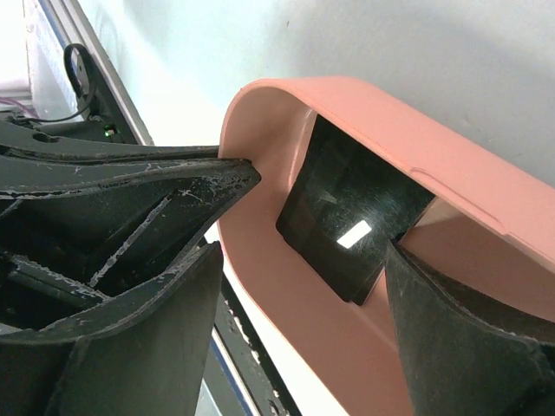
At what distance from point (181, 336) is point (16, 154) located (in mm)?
91

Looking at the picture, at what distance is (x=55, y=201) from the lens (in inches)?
5.36

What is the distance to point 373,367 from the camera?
16.3cm

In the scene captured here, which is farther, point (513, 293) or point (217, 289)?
point (217, 289)

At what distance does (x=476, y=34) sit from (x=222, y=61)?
147 millimetres

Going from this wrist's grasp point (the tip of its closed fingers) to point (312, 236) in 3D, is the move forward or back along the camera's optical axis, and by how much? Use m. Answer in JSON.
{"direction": "forward", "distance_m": 0.032}

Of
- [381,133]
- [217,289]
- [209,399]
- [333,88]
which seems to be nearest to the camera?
[381,133]

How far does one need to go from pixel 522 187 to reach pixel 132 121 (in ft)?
1.06

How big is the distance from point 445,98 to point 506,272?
2.45 inches

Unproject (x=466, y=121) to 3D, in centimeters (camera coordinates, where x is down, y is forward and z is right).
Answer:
(-3.0, 12.3, 6.5)

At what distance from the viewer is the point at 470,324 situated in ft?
0.23

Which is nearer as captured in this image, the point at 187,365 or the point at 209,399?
the point at 187,365

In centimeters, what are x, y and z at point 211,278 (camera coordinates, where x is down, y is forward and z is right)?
(2.5, 13.2, -2.3)

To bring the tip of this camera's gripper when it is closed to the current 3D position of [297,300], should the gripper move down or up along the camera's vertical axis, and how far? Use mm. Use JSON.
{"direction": "down", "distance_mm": 28}

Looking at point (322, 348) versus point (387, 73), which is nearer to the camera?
point (387, 73)

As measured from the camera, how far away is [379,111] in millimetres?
111

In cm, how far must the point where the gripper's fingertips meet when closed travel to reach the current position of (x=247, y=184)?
4.0

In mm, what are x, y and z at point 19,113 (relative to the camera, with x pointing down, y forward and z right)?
(-152, 627, -411)

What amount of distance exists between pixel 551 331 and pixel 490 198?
31 millimetres

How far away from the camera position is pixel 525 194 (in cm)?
8.6

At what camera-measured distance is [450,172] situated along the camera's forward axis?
0.289 ft

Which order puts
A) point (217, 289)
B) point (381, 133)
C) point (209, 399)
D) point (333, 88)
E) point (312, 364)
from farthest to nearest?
point (209, 399), point (312, 364), point (217, 289), point (333, 88), point (381, 133)

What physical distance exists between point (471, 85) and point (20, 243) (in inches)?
6.35

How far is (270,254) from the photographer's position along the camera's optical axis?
0.633ft

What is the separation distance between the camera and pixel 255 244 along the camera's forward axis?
0.631 ft

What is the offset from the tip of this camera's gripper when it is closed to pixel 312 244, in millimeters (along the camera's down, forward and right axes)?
(1, 35, 7)

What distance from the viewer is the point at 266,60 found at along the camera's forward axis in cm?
19.2
